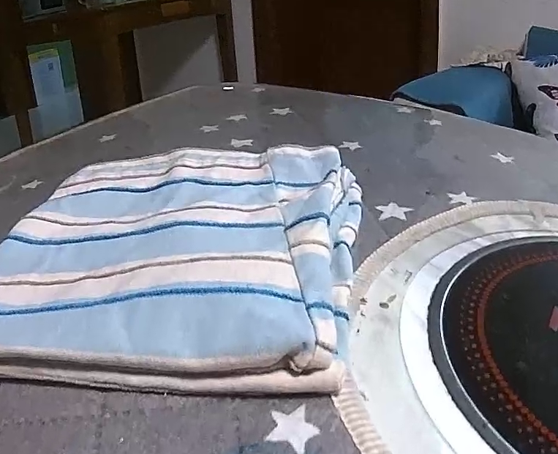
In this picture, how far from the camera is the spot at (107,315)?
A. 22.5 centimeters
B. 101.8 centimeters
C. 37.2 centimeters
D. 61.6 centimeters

A.

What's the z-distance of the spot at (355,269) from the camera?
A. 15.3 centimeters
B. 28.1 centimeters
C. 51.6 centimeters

B.

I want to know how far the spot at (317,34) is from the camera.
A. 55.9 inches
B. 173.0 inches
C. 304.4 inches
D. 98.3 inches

D.

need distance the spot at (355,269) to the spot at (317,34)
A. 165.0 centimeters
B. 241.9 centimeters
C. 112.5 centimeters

B.

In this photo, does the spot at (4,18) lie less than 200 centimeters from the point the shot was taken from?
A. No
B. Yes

A.

